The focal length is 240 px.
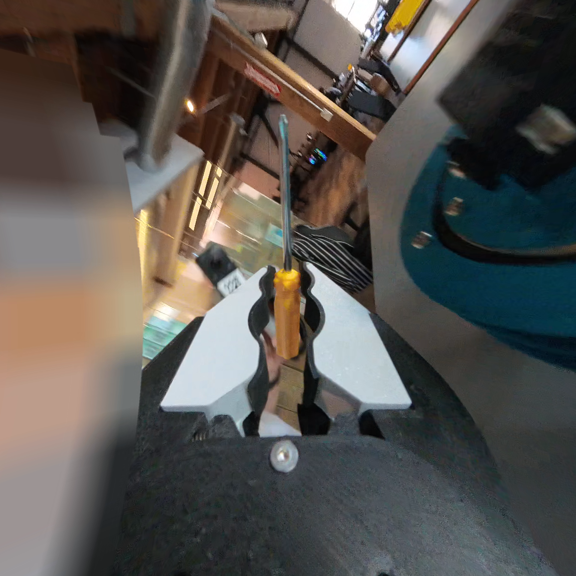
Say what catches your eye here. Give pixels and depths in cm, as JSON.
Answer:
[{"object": "screwdriver", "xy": [286, 314], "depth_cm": 14.6}]

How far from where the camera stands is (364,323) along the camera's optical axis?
9.0 cm

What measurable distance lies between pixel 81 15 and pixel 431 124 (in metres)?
2.688

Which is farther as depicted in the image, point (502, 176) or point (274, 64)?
point (274, 64)

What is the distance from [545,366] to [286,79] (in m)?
3.636

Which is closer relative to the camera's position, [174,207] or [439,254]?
[439,254]

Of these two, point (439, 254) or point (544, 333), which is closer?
point (544, 333)

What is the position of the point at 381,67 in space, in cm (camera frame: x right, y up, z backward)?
(123.0, 289.9, -318.0)

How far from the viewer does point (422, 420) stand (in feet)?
0.198

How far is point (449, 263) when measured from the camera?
72mm

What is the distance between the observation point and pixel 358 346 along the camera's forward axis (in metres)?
0.081

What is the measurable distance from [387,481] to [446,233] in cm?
6.8

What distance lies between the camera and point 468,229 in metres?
0.068

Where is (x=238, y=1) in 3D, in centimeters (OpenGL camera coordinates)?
(-76.6, 444.4, -375.0)

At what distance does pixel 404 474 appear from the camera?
4.7cm

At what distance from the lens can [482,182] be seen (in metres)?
0.064

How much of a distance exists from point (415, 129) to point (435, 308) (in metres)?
0.282

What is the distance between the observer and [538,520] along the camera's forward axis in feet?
0.281
